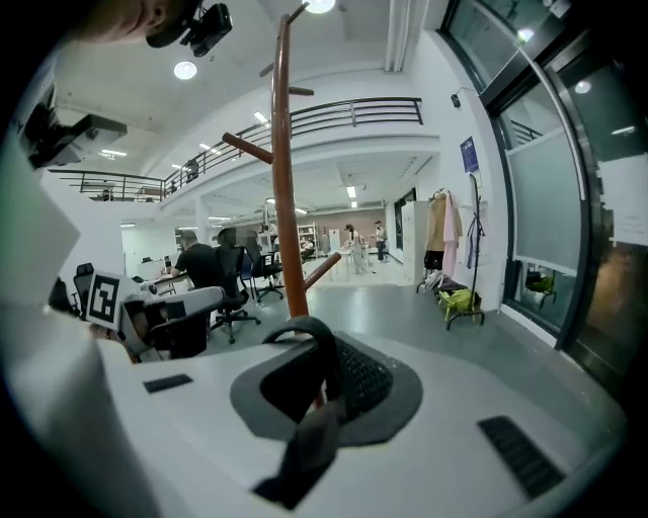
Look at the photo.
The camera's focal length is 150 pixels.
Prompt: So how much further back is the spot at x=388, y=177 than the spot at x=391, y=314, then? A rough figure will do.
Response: 2.3 metres.

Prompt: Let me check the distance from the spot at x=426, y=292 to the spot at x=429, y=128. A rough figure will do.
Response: 3.0 metres.

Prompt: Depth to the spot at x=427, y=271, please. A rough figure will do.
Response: 2.2 metres.

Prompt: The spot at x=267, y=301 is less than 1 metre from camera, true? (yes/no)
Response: No.

